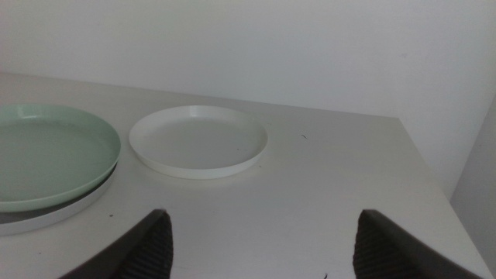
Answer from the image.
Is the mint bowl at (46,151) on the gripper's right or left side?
left
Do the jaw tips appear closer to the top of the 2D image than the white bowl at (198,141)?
no
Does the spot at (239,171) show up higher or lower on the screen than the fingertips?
higher
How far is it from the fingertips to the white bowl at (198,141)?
38.6 centimeters
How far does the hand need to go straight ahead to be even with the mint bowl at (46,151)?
30.7 centimeters
